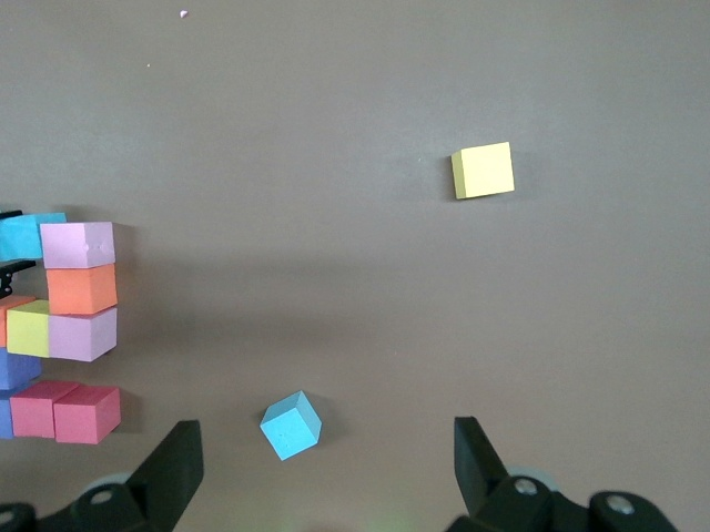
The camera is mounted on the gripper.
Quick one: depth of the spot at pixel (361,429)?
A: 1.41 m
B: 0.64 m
B
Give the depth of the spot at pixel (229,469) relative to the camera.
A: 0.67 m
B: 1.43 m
A
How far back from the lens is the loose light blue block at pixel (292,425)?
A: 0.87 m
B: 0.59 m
B
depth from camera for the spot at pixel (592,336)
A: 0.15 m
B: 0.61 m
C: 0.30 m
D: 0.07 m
B
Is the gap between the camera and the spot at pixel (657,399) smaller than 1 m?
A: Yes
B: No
A
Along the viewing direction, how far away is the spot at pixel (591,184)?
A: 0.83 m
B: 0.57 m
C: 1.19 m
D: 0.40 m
B
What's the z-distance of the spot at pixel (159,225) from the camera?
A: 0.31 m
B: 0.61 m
B
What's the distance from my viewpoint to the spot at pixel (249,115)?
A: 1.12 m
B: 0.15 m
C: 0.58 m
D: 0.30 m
C
